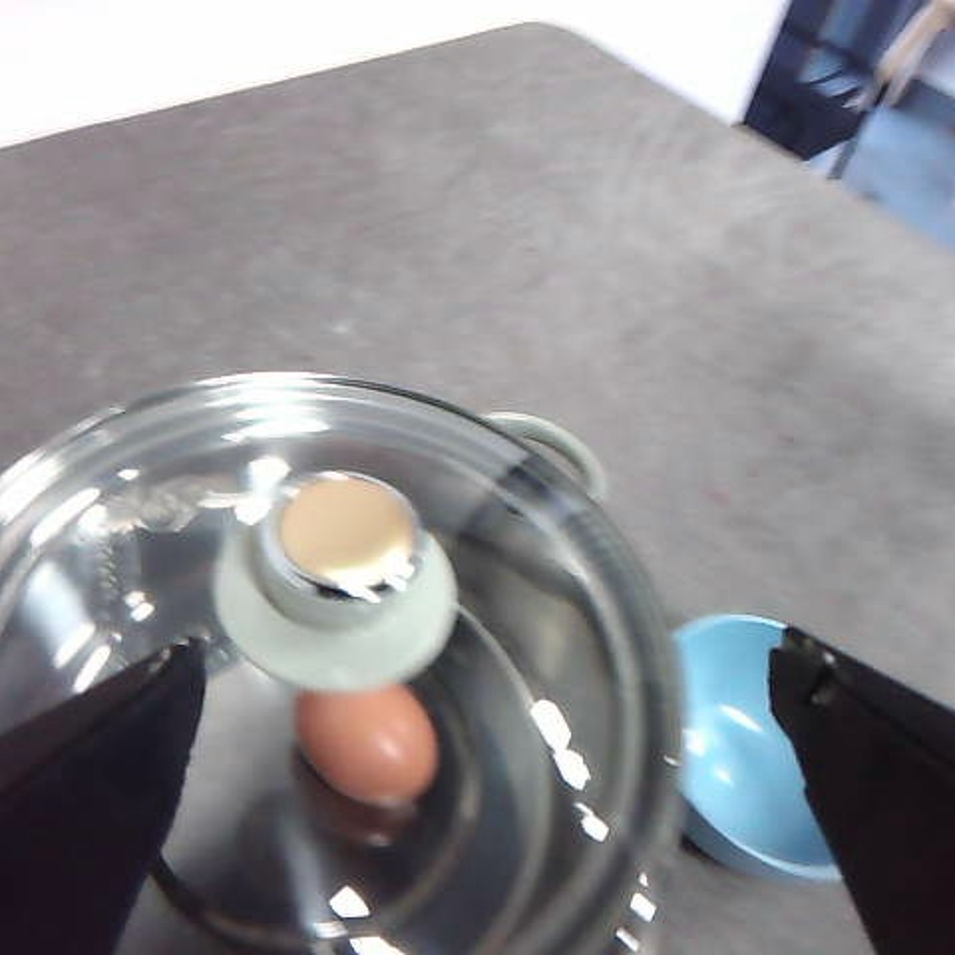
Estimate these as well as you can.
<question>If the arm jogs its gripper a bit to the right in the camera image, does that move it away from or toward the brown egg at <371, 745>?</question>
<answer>away from</answer>
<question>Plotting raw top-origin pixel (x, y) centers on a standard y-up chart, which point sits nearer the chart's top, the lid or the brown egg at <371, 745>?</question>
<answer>the brown egg</answer>
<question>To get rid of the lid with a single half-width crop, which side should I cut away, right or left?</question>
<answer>left</answer>
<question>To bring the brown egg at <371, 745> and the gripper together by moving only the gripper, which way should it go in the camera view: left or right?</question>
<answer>left</answer>
